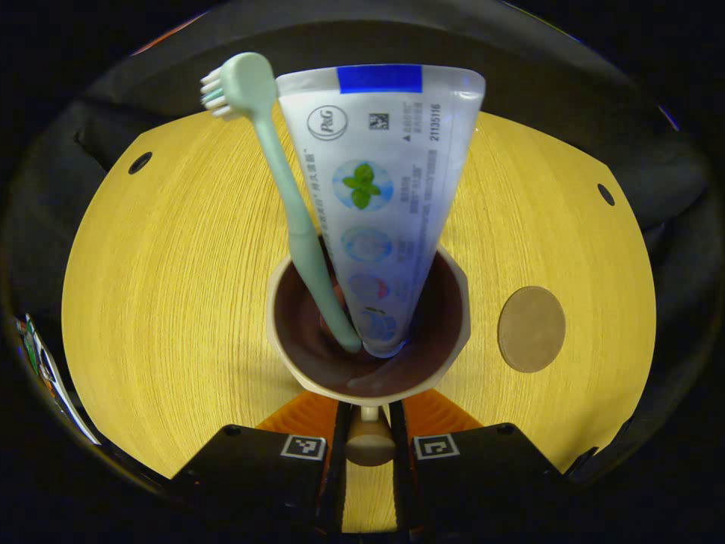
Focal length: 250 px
1. How far away does the spot at pixel 543,244 sit from the point where this was shot (millimetres)?
271 millimetres
2. Check if the spot at pixel 488,225 is closer to camera than the spot at pixel 206,333.
Nope
3. I need the depth offset of the spot at pixel 542,161 relative to the spot at pixel 477,298, please. Answer in millimetres.
68 millimetres
4. How far apart are the spot at pixel 192,264 and the spot at pixel 488,225 in real space, point to point (millimetres)?
368 millimetres
5. Give me the depth of the spot at pixel 192,264. Answer in millimetres.
237 millimetres
6. What's the 3D distance the spot at pixel 466,235 to the spot at pixel 206,333 (millimetres)?
323 millimetres
7. Check whether the distance from the camera to the spot at pixel 466,235 exceeds 700 millimetres.
Nope
